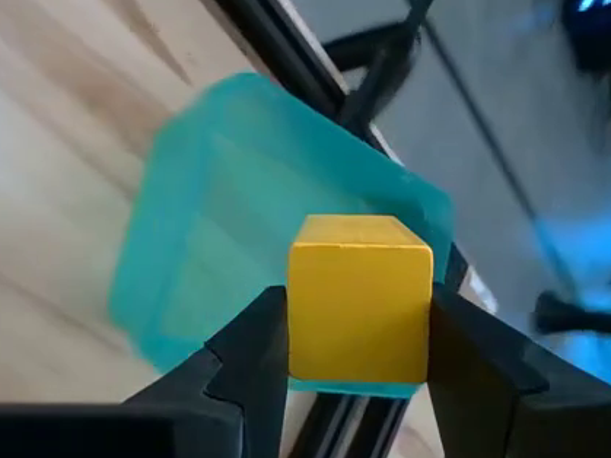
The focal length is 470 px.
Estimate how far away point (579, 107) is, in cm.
310.1
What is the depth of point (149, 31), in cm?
23.2
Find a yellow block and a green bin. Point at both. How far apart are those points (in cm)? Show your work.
Yellow block: pixel (359, 301), depth ≈ 9.6 cm
Green bin: pixel (235, 225), depth ≈ 27.1 cm
Gap in the image plane ≈ 5.2 cm
Depth gap = 27.1 − 9.6 = 17.5 cm
Total distance = √(gap in the image plane² + depth gap²) = √(5.2² + 17.5²) = 18.3 cm
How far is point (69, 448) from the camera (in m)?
0.04
